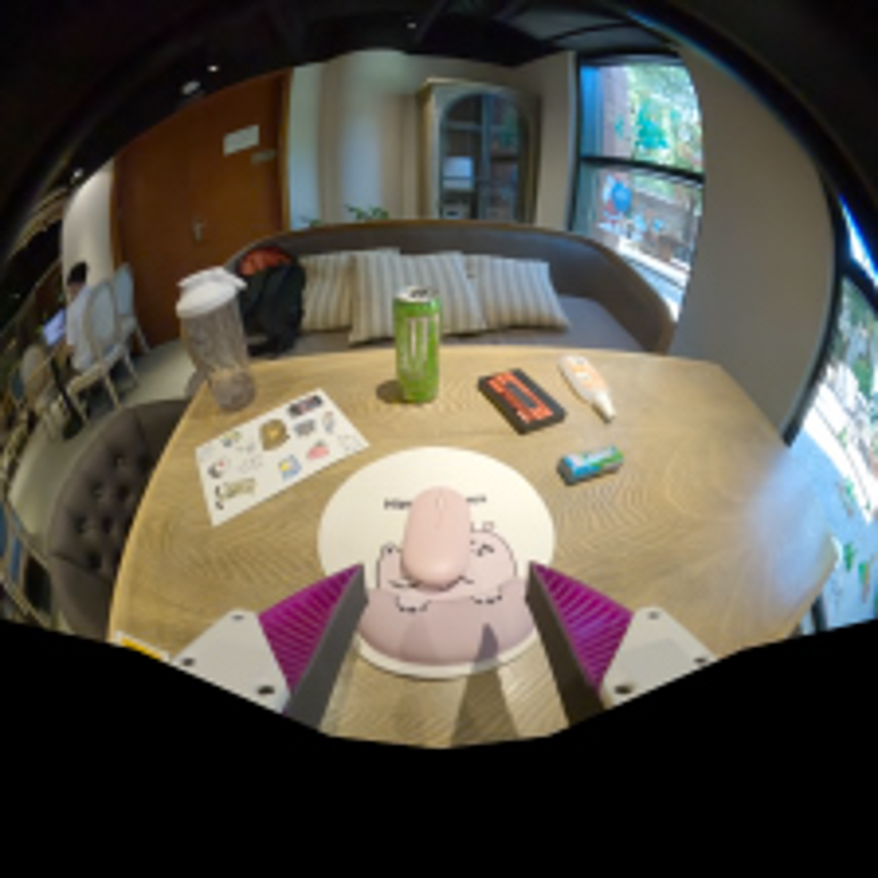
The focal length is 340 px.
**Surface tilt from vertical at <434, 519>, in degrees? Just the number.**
86

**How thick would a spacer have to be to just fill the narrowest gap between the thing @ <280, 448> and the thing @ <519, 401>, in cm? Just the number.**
17.6

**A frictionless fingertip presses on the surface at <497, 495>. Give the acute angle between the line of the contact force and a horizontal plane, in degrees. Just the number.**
89

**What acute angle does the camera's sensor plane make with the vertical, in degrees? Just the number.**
44

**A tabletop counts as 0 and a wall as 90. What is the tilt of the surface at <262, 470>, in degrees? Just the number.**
1

